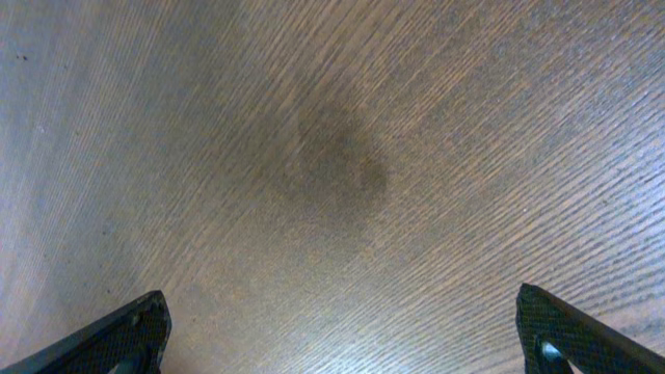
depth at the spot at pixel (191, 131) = 203 millimeters
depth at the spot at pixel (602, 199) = 138 millimeters
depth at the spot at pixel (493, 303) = 165 millimeters
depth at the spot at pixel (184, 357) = 260 millimeters
